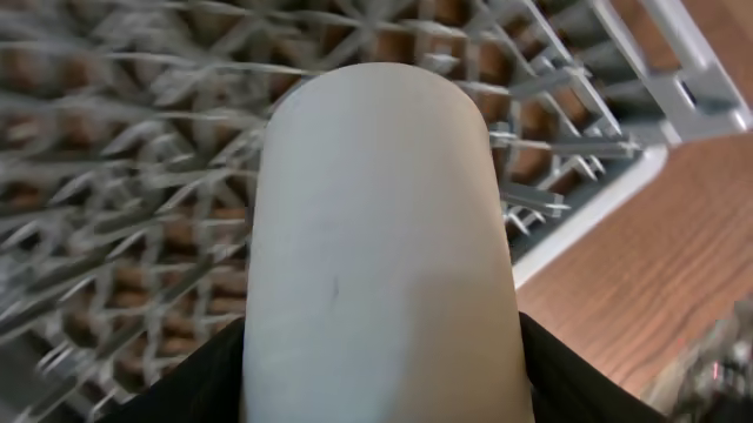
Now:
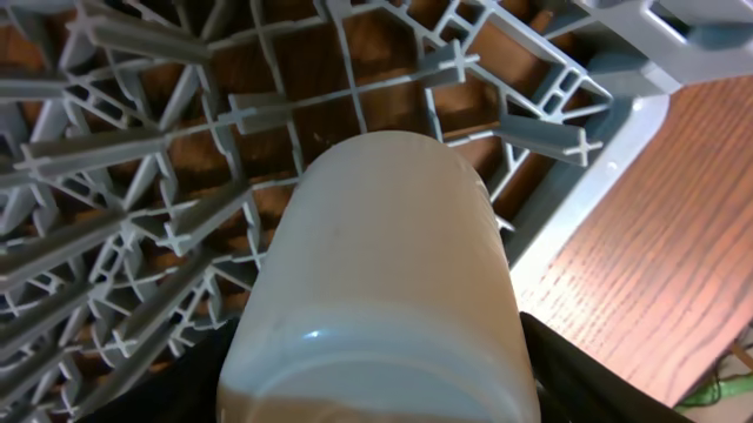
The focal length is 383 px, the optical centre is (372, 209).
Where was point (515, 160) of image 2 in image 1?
[558, 168]
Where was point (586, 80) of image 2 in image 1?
[616, 130]
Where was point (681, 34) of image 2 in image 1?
[692, 102]
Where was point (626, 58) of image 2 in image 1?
[650, 115]
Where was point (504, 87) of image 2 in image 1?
[564, 117]
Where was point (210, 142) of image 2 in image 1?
hidden
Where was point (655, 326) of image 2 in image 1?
[617, 337]
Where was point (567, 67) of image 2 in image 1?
[606, 118]
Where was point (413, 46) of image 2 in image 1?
[512, 73]
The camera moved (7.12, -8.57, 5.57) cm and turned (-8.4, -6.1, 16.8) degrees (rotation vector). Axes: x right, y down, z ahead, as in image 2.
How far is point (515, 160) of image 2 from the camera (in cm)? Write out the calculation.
In image 1: (558, 168)
Lens distortion: small
With the camera's turn undone = (558, 168) rotated by (8.4, 6.1, -16.8) degrees = (588, 42)
Disparity in y = 42 - 160 = -118 px
Pixels from centre = 42 - 209 = -167 px
Depth = (focal length × move down - pixels from centre × move ahead) / disparity = (383 × (-8.57) - (-167) × 5.57) / (-118) = (-3282.31 - (-930.19)) / (-118) = -2352.12 / (-118) = 19.9 cm
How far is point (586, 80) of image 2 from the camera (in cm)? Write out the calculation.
In image 1: (616, 130)
Lens distortion: small
With the camera's turn undone = (616, 130) rotated by (8.4, 6.1, -16.8) degrees = (646, -24)
Disparity in y = -24 - 80 = -104 px
Pixels from centre = -24 - 209 = -233 px
Depth = (focal length × move down - pixels from centre × move ahead) / disparity = (383 × (-8.57) - (-233) × 5.57) / (-104) = (-3282.31 - (-1297.81)) / (-104) = -1984.5 / (-104) = 19.1 cm
